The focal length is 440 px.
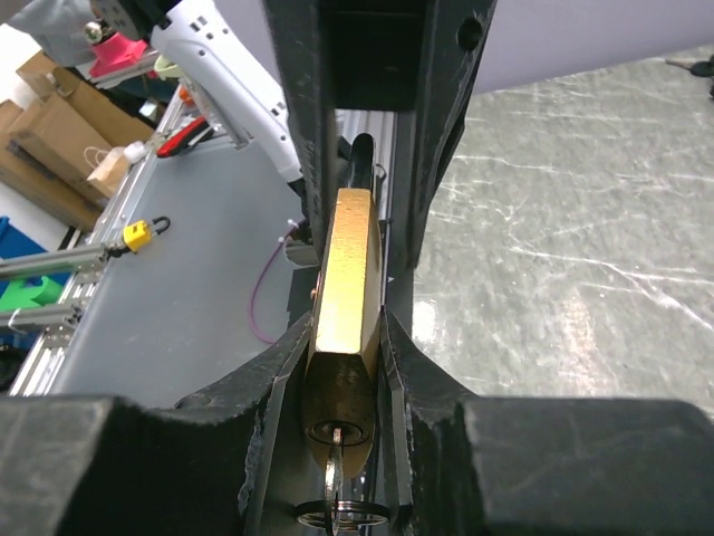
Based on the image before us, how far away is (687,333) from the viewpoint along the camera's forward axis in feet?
1.345

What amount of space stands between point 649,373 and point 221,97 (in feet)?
1.632

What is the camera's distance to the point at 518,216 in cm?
54.4

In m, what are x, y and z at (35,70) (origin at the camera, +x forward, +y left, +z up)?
(2.074, 1.576, 0.929)

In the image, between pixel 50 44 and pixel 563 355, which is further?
pixel 50 44

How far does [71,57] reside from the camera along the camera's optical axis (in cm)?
128.5

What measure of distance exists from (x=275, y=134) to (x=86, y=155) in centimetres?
212.9

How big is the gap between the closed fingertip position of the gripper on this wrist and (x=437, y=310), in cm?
37.1

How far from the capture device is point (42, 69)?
2064 millimetres

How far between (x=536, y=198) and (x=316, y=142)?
465 mm

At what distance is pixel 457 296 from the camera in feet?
1.672

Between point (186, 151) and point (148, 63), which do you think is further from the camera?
point (148, 63)

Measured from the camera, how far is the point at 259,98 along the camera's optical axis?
0.446 metres

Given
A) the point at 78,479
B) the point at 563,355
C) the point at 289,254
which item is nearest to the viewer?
the point at 78,479

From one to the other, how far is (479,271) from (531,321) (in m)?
0.086

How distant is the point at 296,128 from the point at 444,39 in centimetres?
5.7

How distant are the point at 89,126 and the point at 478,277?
231.2 centimetres

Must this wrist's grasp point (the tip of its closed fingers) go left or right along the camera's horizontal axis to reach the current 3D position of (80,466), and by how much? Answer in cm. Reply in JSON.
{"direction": "left", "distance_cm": 1.6}

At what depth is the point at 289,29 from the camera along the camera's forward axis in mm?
139

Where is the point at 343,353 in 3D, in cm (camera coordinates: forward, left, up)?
(9.3, 0.5, -1.9)

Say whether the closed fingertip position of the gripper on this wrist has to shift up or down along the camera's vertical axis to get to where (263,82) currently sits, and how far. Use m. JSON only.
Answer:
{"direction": "up", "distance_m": 0.207}

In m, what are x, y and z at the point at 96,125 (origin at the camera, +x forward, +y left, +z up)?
(2.167, 1.340, 0.698)

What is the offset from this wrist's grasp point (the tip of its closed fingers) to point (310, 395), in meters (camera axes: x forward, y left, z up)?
(-0.041, 0.008, -0.014)

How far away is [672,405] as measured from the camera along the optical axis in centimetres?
3.4

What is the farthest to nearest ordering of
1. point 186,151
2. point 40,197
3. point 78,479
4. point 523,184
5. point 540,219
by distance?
point 40,197, point 186,151, point 523,184, point 540,219, point 78,479

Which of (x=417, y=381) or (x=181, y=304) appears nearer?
(x=417, y=381)

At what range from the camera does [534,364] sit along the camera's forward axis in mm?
439
